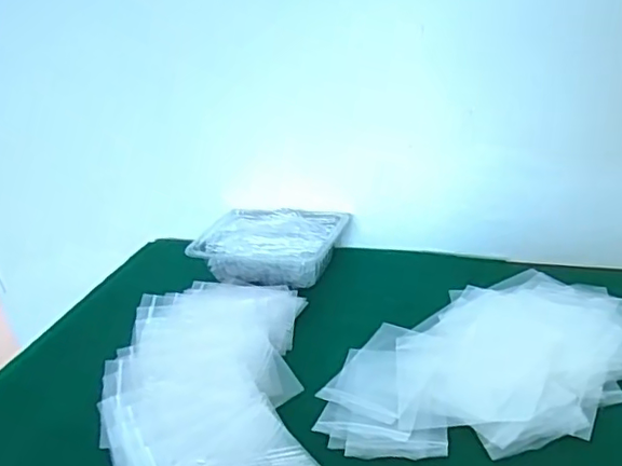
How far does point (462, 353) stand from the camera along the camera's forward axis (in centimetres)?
56.7

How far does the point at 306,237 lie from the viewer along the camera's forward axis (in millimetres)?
723

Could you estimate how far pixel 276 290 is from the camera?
0.673 metres

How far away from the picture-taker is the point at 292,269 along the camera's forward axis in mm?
699

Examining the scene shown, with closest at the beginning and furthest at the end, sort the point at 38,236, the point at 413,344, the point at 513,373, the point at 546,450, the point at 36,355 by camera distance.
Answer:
the point at 546,450 < the point at 513,373 < the point at 413,344 < the point at 36,355 < the point at 38,236

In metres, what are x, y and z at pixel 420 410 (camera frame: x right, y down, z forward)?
(0.092, 0.150, 0.518)

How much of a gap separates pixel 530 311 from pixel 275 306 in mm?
253

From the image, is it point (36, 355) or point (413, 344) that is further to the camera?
point (36, 355)

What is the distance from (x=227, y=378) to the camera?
55.8cm

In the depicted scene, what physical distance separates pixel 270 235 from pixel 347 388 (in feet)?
0.789

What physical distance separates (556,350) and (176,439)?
33.5 cm

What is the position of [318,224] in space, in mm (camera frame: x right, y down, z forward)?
(9, -10, 745)

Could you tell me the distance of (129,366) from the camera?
574mm

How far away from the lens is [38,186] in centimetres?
102.7

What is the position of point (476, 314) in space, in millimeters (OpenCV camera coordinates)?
(165, 81, 612)

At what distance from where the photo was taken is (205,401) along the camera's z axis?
539 mm

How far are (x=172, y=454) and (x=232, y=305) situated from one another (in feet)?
0.545

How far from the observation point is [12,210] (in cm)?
103.7

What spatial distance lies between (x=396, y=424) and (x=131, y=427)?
0.223m

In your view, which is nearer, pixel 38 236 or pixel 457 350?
pixel 457 350

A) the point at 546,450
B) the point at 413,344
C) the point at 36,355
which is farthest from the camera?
the point at 36,355

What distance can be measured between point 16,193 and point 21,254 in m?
0.110

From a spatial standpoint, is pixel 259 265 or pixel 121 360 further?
pixel 259 265
